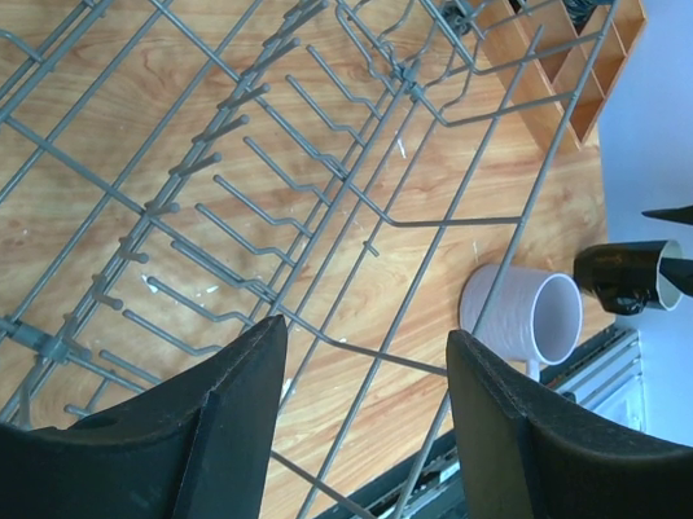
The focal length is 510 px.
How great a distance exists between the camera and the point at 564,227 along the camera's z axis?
2.105ft

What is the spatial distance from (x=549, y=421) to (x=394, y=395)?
1.348 ft

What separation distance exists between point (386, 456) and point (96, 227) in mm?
319

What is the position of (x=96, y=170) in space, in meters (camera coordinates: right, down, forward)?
(-0.153, -0.055, 0.316)

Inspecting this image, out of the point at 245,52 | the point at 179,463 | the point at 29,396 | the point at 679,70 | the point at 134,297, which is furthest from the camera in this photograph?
the point at 679,70

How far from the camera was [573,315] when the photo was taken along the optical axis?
512 mm

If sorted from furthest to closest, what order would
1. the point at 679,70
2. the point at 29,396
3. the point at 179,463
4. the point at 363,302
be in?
the point at 679,70
the point at 363,302
the point at 29,396
the point at 179,463

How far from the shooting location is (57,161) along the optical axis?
11.98 inches

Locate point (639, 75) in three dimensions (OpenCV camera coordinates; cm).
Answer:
(41.3, -26.0, 69.6)

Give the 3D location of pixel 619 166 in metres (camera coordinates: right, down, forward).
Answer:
(0.413, -0.141, 0.747)

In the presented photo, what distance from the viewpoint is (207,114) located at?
1.170 ft

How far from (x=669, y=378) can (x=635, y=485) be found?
34.62 inches

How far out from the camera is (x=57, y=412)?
0.306 meters

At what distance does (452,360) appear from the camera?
0.422ft

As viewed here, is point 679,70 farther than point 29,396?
Yes

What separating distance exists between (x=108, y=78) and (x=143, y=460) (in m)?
0.320

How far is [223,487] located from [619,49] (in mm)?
721

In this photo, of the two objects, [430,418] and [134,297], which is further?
[430,418]

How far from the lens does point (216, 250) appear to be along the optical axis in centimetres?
36.4

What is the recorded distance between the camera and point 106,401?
1.050 ft

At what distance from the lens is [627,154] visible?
73.3 cm

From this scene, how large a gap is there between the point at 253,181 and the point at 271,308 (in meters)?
0.095
